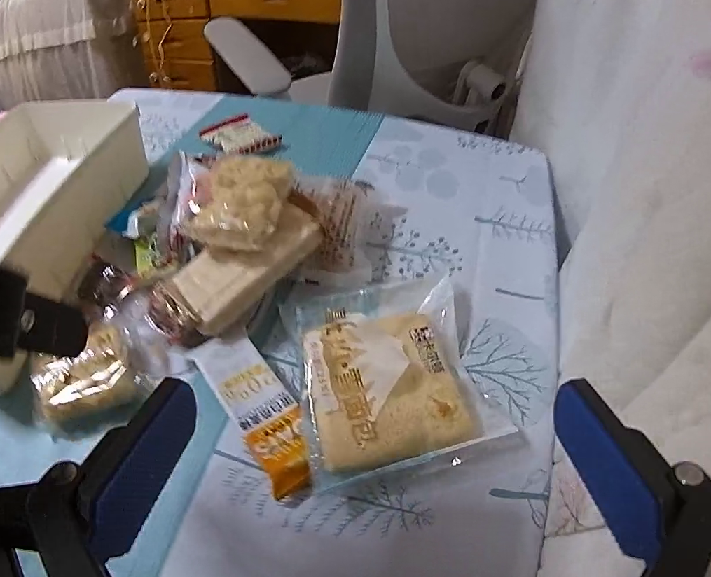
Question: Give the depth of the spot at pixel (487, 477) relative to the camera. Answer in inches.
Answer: 10.3 inches

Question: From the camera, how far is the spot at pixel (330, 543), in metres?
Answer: 0.235 metres

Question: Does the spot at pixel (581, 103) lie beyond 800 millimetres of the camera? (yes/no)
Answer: no

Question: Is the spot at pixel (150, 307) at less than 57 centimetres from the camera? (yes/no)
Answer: yes

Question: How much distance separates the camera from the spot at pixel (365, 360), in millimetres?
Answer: 272 millimetres

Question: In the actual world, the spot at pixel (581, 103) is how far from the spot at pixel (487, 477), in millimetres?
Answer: 367 millimetres

